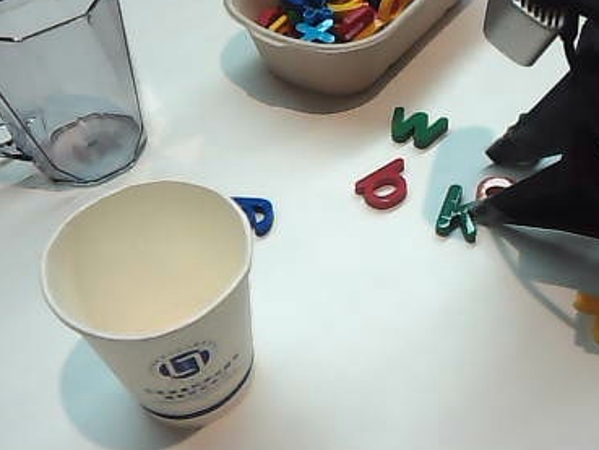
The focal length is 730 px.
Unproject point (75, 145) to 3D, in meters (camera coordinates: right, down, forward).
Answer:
(-0.118, -0.042, 0.393)

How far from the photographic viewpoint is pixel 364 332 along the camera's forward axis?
334 mm

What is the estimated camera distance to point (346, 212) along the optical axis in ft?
1.252

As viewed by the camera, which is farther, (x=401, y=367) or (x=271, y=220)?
(x=271, y=220)

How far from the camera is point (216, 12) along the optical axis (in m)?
0.516

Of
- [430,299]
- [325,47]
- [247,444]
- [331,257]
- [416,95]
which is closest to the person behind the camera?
[247,444]

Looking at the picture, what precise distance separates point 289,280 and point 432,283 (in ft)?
0.224

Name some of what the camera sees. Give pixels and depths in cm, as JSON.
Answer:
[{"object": "paper cup", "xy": [155, 298], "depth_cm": 32.1}]

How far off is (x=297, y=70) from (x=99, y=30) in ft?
0.393

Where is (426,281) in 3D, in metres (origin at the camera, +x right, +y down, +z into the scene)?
(0.060, 0.027, 0.348)

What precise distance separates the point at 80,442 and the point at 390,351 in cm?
13.6

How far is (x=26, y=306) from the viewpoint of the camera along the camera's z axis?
36.3 cm

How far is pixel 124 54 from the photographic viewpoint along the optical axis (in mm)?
383

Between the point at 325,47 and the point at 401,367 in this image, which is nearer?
the point at 401,367

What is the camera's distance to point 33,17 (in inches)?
15.62

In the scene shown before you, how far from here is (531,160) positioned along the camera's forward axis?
38.2cm

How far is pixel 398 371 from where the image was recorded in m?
0.319

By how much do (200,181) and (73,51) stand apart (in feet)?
0.321
